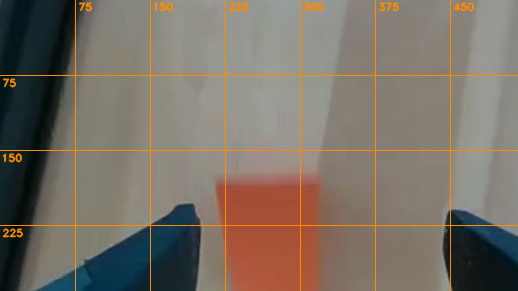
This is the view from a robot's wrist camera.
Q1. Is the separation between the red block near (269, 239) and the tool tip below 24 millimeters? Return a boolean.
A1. False

